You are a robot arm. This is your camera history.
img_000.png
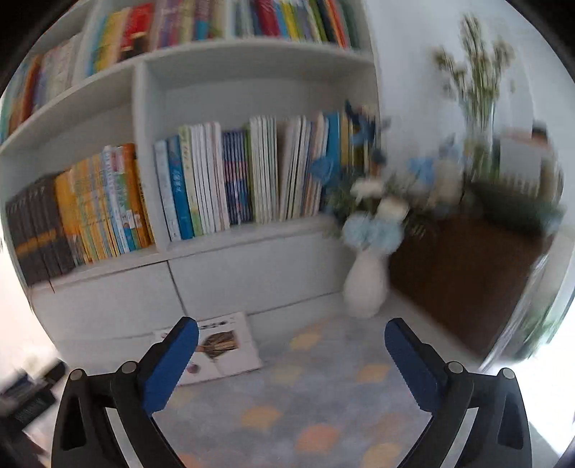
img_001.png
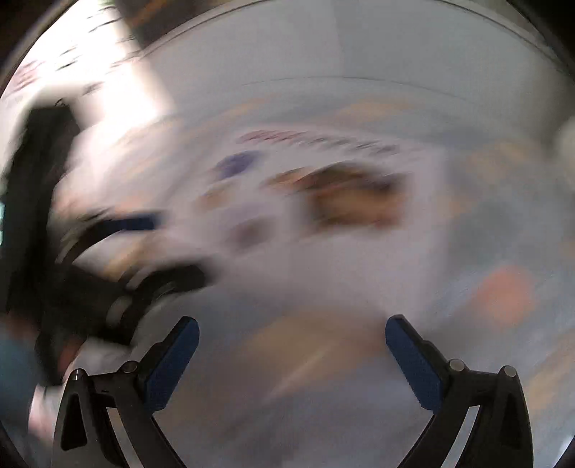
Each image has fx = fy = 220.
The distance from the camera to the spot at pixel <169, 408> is 10.6 cm.
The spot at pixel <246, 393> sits 10.3 cm from the camera.
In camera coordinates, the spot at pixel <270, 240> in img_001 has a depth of 14.5 cm.
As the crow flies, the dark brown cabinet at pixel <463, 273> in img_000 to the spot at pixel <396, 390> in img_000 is 25.6 cm.
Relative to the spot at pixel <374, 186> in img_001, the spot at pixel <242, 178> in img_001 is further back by 3.7 cm.
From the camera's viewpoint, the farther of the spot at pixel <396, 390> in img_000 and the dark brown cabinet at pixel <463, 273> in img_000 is the dark brown cabinet at pixel <463, 273> in img_000.
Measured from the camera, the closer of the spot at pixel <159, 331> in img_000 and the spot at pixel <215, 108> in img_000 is the spot at pixel <159, 331> in img_000.
